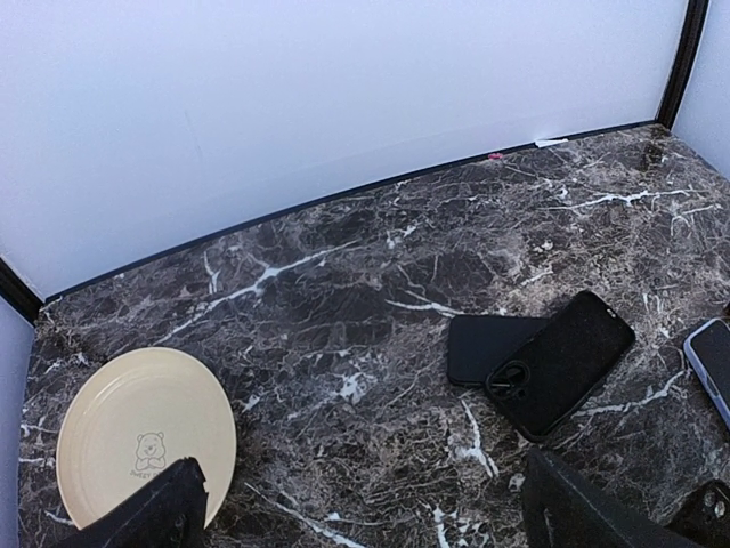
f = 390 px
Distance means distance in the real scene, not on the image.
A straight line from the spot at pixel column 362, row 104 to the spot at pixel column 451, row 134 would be 14.0 centimetres long.
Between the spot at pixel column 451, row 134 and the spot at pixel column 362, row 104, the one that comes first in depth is the spot at pixel column 362, row 104.
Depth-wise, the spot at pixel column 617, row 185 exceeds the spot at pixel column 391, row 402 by 13.8 centimetres.
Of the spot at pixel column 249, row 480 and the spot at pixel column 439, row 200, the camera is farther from the spot at pixel column 439, row 200.
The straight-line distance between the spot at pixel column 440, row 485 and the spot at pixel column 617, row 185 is 45.6 centimetres.
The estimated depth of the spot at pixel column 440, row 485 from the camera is 26.6 centimetres.
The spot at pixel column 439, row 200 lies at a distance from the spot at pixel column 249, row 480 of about 36.9 centimetres.
